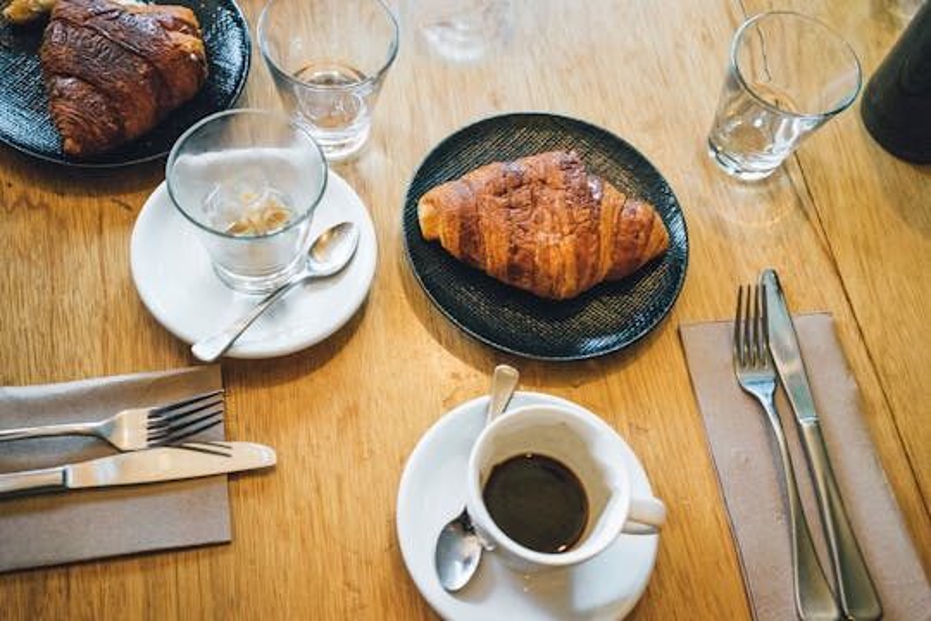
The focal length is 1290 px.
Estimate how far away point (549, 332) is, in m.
0.765
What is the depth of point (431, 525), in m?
0.694
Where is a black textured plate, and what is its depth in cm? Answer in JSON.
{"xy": [530, 311], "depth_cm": 77.3}
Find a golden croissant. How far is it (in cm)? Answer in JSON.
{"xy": [543, 225], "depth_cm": 77.2}
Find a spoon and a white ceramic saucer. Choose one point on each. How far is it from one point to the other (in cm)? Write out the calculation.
Spoon: at (461, 526), depth ≈ 68.6 cm
White ceramic saucer: at (219, 306), depth ≈ 74.4 cm
Offset in the image plane ≈ 18.3 cm
Depth offset = 74.4 - 68.6 = 5.8 cm
Straight-line distance = √(offset in the image plane² + depth offset²) = √(18.3² + 5.8²) = 19.2 cm
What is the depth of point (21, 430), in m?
0.694
